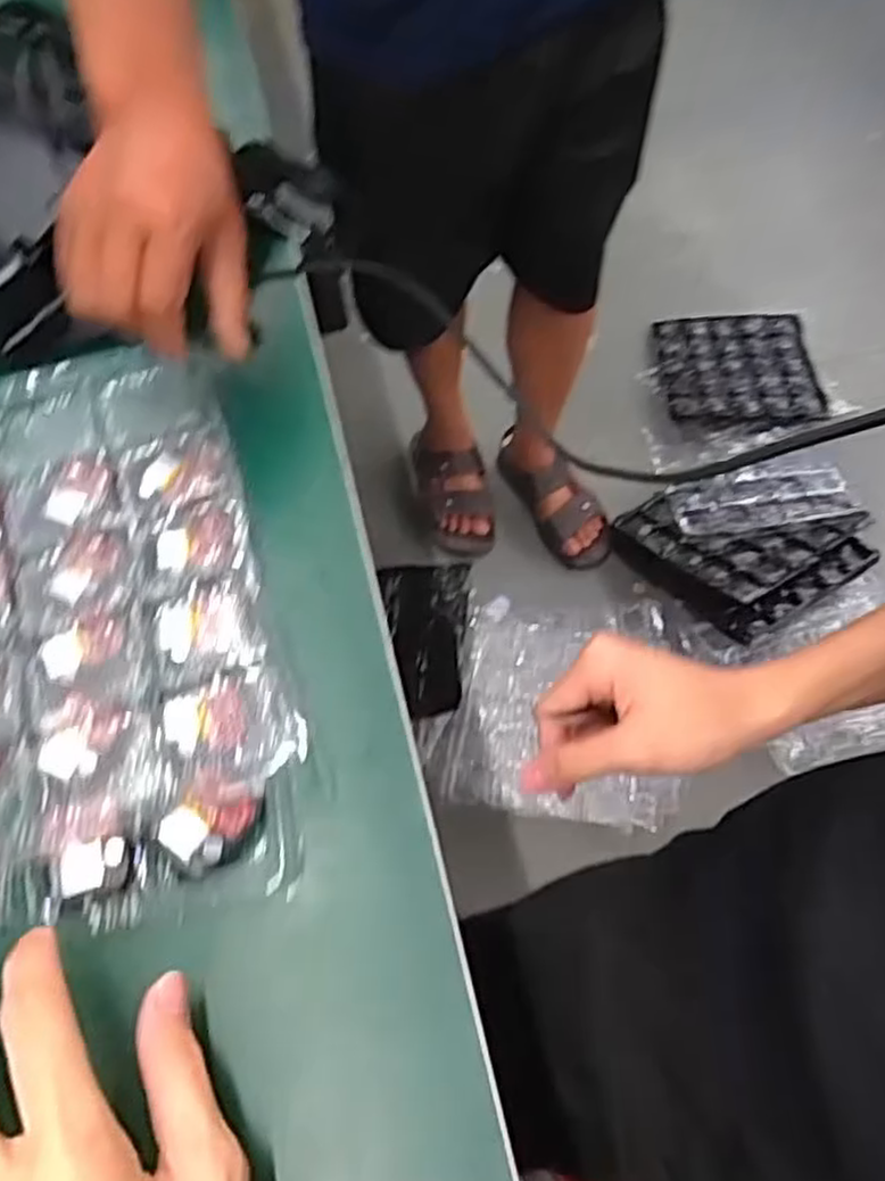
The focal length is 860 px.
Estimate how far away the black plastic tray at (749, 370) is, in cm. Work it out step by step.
Opposite edges: (656, 376), (814, 367)
True size: about 25.6 cm
Size in pixels = sqrt((814 - 656)^2 + (376 - 367)^2) = 158 px
Depth = focal length * true size / size in pixels = 860 * 25.6 / 158 = 139.3 cm
